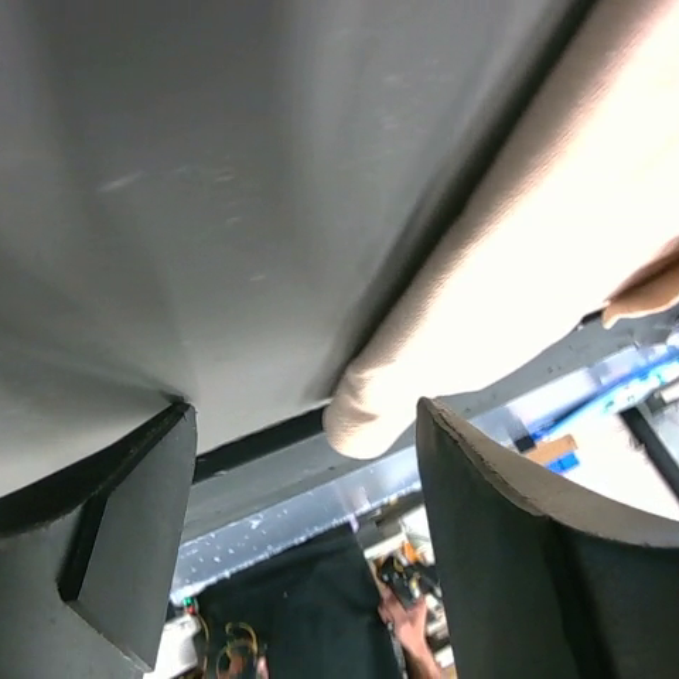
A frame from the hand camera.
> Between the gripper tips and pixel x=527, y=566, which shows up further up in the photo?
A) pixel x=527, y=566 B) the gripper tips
B) the gripper tips
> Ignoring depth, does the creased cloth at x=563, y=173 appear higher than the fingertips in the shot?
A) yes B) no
A) yes
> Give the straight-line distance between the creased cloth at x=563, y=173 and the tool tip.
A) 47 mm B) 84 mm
B) 84 mm
